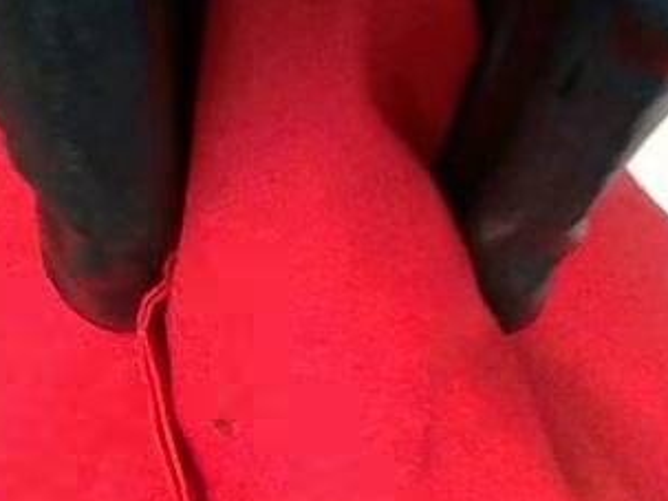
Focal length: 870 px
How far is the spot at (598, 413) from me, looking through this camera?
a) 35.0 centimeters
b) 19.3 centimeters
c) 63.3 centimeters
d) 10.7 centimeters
d
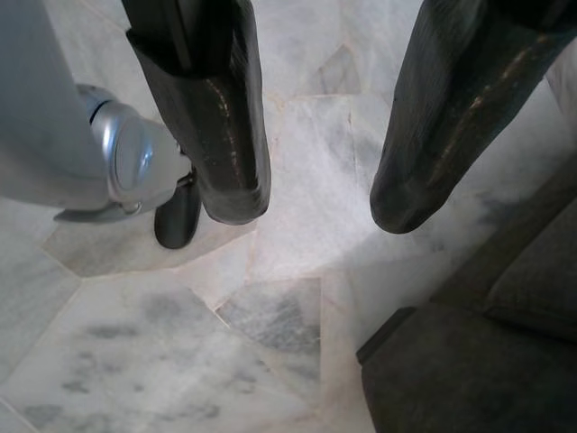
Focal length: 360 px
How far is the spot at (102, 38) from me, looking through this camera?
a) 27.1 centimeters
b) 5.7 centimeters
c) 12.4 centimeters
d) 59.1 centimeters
d
